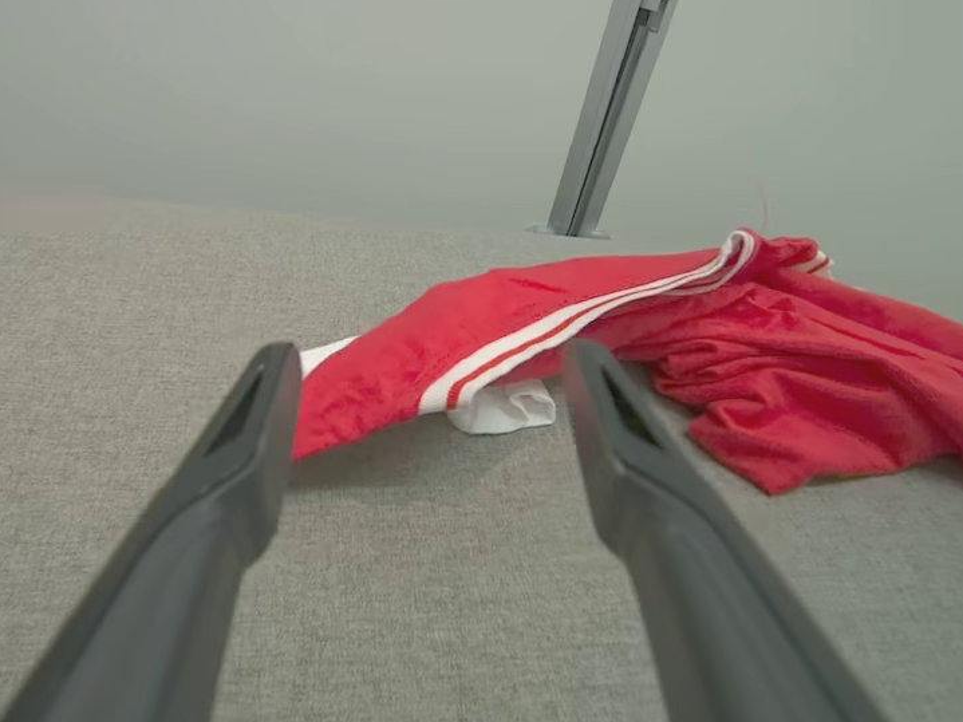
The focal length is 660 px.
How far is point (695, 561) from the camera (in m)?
0.07
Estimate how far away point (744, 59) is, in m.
0.70
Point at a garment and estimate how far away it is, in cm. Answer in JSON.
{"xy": [843, 386], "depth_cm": 27.2}
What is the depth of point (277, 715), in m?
0.17
